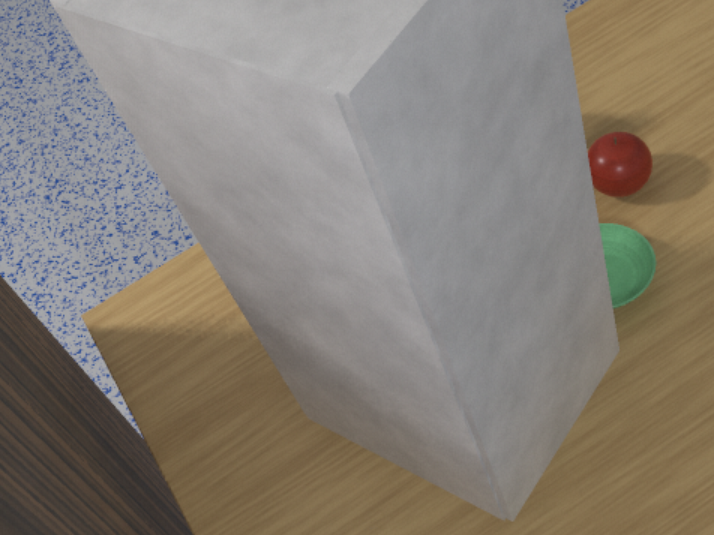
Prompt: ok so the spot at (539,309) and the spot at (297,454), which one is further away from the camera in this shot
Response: spot at (297,454)

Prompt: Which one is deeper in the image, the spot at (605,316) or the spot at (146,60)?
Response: spot at (605,316)

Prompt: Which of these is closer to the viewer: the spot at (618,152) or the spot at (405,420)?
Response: spot at (405,420)

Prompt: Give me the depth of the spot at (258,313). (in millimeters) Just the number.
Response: 1123

